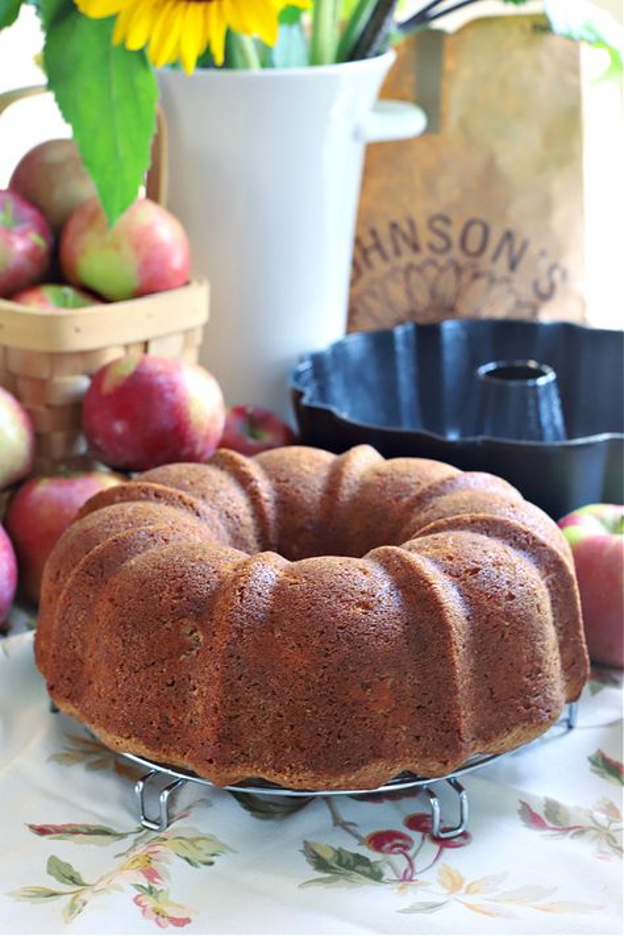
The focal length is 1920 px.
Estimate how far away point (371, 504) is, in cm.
98.4
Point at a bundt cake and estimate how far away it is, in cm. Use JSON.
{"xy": [312, 616], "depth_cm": 85.0}
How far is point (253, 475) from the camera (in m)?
0.99
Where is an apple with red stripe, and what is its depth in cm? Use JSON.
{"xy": [153, 412], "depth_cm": 105.9}
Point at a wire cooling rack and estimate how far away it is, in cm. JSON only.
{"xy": [441, 828], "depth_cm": 86.8}
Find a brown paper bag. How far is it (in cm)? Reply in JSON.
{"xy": [475, 182], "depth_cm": 129.7}
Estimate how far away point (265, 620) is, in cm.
85.6
